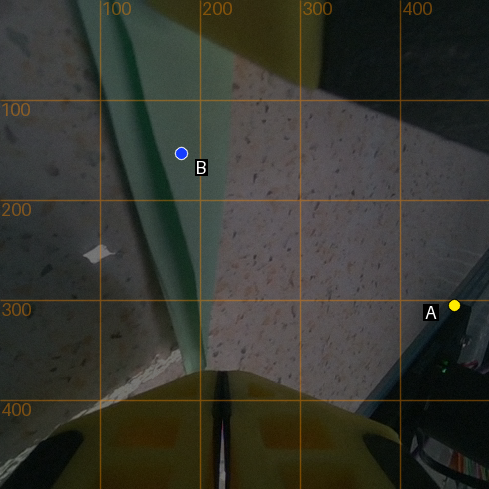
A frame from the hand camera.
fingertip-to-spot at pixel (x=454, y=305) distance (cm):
35
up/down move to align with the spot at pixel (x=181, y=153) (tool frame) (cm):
up 5
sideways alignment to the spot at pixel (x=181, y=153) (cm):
left 1
